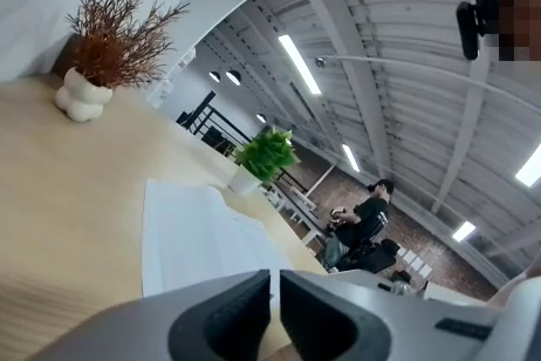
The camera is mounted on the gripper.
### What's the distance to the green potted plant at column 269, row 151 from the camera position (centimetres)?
59.5

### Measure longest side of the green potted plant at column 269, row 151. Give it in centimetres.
26.9

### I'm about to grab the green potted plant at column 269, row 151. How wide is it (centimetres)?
15.6

